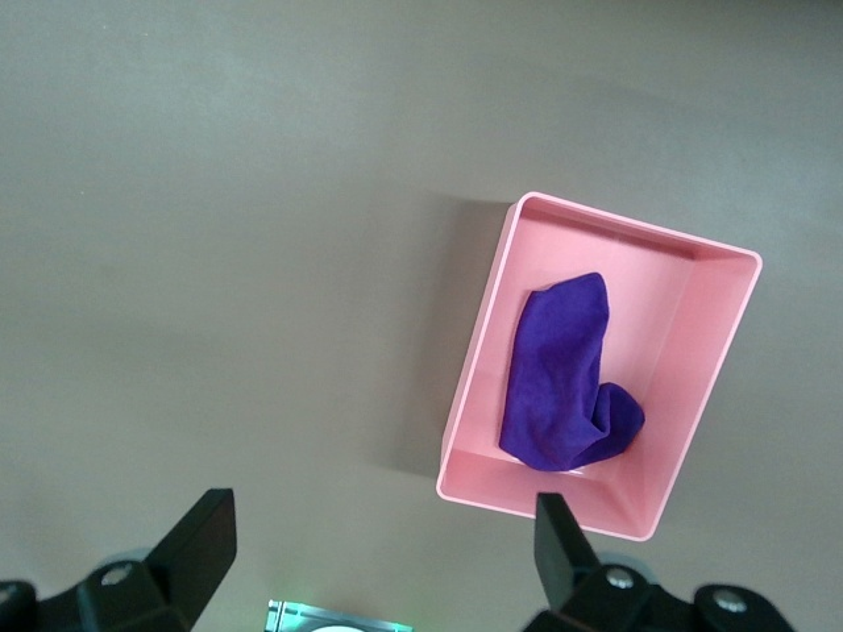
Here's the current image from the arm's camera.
The horizontal offset in the image from the tool tip to the cloth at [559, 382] is 16.7 cm right.
Depth-wise, along the approach, the cloth lies in front of the fingers by 40.7 cm.
